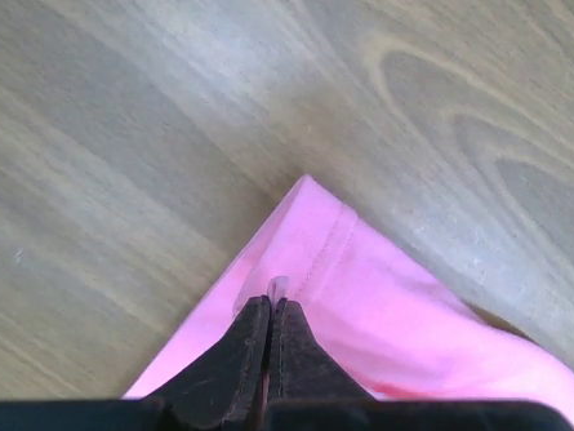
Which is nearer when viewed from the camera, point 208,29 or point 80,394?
point 208,29

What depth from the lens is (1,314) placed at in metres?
0.190

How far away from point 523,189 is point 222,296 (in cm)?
12.0

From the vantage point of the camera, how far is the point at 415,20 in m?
0.177

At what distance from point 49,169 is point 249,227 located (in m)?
0.074

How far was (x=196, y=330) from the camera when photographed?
191mm

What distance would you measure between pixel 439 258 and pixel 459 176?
0.105ft

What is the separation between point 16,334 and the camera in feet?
0.629

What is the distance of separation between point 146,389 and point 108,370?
16 millimetres

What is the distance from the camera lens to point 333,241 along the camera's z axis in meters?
0.186

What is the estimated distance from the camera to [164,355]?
7.62 inches

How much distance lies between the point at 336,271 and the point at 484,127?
7.5cm

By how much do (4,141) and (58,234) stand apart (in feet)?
0.121

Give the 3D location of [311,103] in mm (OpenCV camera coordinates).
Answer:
(9, -39, 181)

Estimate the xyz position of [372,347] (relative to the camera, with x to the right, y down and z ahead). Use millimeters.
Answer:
(33, 52, 193)

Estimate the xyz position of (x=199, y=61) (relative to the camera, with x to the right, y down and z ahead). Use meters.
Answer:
(-0.030, -0.053, 0.178)

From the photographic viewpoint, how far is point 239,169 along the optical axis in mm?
184

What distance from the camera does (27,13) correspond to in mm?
174

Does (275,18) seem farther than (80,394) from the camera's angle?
No

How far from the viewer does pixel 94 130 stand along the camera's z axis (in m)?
0.180
